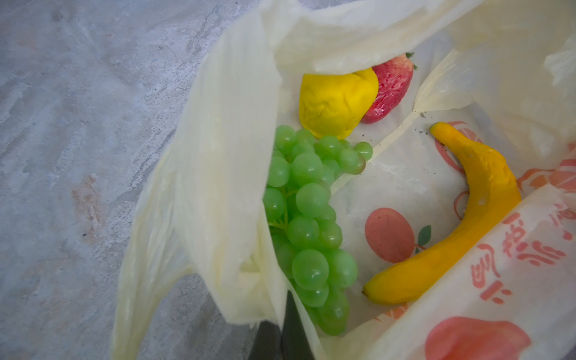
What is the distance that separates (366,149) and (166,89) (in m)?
0.21

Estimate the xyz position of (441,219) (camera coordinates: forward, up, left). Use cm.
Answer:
(18.5, -3.3, -14.5)

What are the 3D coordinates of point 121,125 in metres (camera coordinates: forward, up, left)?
(0.194, 0.051, 0.157)

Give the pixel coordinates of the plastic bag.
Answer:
(224, 156)

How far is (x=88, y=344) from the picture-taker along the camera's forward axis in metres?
0.13

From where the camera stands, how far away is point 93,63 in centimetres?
22.2

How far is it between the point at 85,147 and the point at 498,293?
312 millimetres

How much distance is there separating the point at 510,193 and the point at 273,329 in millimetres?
215

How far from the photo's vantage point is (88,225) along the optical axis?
15.7cm

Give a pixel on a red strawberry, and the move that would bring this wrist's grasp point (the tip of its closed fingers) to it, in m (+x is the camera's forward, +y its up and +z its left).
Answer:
[389,87], offset (0.100, 0.136, -0.101)

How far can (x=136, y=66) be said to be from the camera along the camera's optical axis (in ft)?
0.74

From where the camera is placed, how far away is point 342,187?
7.39 inches

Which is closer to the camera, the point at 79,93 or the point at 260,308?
the point at 260,308

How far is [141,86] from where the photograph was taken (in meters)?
0.21

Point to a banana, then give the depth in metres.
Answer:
[467, 218], 0.172 metres

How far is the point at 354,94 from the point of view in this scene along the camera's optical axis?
15.7 centimetres

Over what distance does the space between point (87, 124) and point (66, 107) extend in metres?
0.03

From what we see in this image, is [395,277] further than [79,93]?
No

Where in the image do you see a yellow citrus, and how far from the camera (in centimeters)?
(336,102), 15.9 centimeters

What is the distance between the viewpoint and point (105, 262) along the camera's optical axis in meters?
0.15

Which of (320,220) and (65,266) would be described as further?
(65,266)
